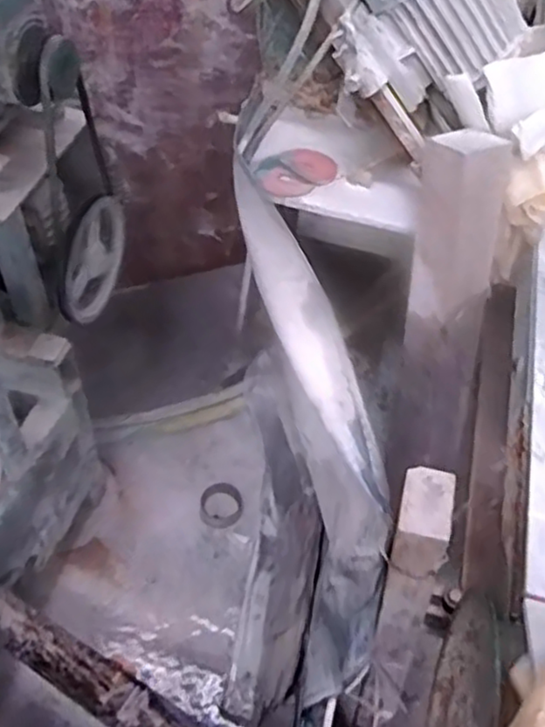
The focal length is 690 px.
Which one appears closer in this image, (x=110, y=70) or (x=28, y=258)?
(x=28, y=258)

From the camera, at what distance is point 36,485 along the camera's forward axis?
3.564 ft

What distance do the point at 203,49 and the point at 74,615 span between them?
1.09 metres

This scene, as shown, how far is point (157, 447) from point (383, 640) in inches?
32.04

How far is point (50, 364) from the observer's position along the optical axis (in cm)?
107.5

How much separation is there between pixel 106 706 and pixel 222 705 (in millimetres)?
351

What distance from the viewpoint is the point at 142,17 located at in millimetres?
1164

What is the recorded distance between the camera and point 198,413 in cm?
158.5

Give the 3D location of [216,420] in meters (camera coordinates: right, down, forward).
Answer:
(-0.127, 0.122, 1.571)

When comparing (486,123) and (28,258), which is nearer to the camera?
(486,123)

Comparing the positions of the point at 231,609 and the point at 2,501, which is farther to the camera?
the point at 231,609

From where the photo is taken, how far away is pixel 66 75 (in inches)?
33.23

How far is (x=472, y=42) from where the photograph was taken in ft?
2.76

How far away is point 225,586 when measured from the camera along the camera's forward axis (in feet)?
4.63

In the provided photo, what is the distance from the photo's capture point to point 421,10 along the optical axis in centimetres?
83.1

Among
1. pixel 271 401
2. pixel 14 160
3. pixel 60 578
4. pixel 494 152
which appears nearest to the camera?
pixel 494 152

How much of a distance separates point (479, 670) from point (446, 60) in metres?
0.75

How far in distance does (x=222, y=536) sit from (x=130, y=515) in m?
0.20

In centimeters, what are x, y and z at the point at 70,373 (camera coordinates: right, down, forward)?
(-33.3, 1.2, 114.7)

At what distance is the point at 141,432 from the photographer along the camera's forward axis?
1.55m

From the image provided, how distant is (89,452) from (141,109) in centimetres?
67.9

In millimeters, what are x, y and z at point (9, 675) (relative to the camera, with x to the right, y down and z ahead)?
(-451, 526, 1243)

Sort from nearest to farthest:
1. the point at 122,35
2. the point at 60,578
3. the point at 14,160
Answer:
1. the point at 14,160
2. the point at 122,35
3. the point at 60,578
